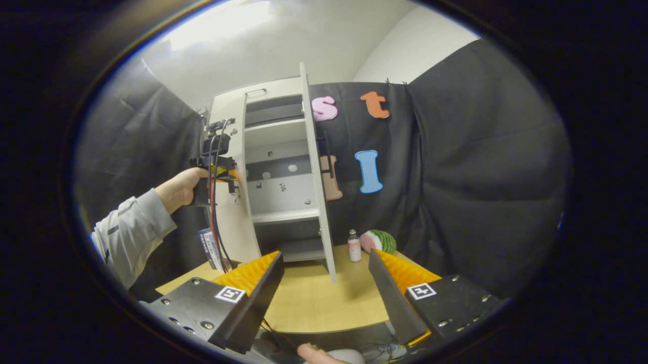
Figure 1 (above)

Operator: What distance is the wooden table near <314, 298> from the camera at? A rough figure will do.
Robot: 50 centimeters.
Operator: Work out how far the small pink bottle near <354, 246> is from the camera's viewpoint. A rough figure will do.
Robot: 81 centimeters.
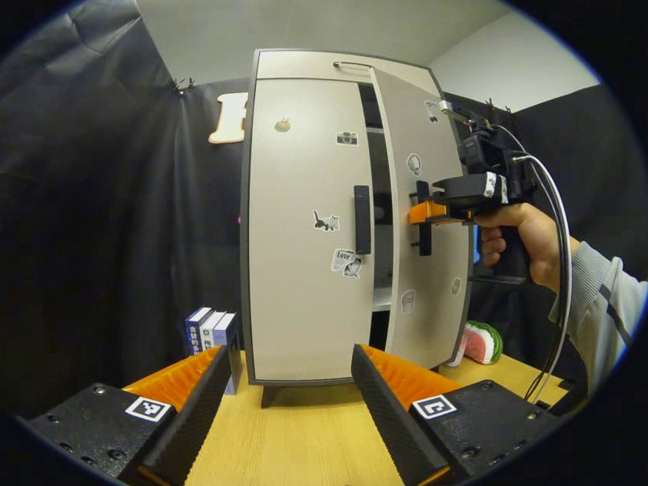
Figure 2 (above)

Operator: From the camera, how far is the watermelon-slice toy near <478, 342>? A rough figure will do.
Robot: 65 centimeters.
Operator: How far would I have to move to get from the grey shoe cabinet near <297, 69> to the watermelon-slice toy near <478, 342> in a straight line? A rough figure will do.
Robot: 107 centimeters.
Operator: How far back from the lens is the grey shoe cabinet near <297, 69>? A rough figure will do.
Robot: 47 centimeters.
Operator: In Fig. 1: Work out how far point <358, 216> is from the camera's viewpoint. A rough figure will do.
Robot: 111 centimeters.
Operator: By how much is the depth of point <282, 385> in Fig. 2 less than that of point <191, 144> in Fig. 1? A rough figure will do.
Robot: 56 centimeters.
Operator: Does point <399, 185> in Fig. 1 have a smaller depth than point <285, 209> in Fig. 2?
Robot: No.
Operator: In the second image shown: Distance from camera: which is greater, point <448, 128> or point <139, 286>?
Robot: Point <139, 286>.
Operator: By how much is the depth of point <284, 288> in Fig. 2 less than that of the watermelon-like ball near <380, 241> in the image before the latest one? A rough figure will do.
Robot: 31 centimeters.
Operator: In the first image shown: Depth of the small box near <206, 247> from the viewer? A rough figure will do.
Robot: 69 centimeters.
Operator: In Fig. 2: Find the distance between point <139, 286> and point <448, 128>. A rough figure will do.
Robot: 107 centimeters.
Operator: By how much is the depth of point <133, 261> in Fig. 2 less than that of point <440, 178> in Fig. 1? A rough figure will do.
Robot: 28 centimeters.
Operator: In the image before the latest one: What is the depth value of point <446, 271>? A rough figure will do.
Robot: 82 centimeters.
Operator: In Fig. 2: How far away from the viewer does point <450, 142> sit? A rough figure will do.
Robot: 48 centimeters.
